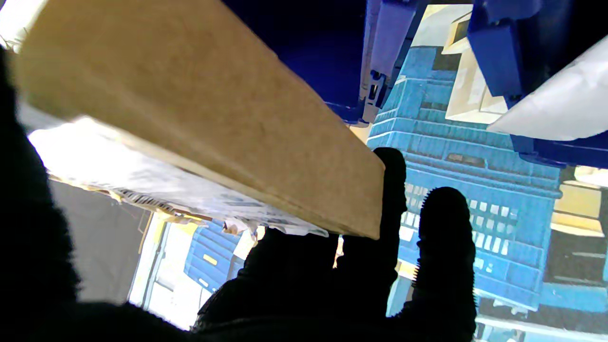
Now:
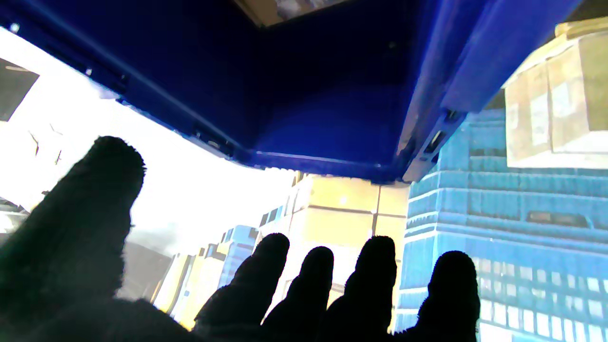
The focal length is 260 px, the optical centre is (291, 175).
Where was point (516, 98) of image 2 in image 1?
[467, 63]
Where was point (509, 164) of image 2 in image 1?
[446, 117]
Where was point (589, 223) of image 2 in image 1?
[485, 165]
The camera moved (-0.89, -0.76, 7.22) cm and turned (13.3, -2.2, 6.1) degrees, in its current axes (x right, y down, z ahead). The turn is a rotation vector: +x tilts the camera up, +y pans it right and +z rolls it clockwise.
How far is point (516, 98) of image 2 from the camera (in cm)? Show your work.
Same point in image 1: (467, 63)
Lens distortion: small
Without the rotation = (467, 63) rotated by (-13.3, 2.2, -6.1) degrees = (458, 110)
Shift in x = 458 − 516 = -58 px
Pixels from centre = 458 − 291 = 167 px
Depth = (focal length × move right − pixels from centre × move ahead) / shift = (260 × (-0.89) − 167 × 7.22) / (-58) = (-231.4 − 1205.74) / (-58) = -1437.14 / (-58) = 24.8 cm
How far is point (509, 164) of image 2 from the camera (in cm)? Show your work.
Same point in image 1: (446, 117)
Lens distortion: small
Without the rotation = (446, 117) rotated by (-13.3, 2.2, -6.1) degrees = (451, 161)
Shift in x = 451 − 509 = -58 px
Pixels from centre = 451 − 291 = 160 px
Depth = (focal length × move right − pixels from centre × move ahead) / shift = (260 × (-0.89) − 160 × 7.22) / (-58) = (-231.4 − 1155.2) / (-58) = -1386.6 / (-58) = 23.9 cm
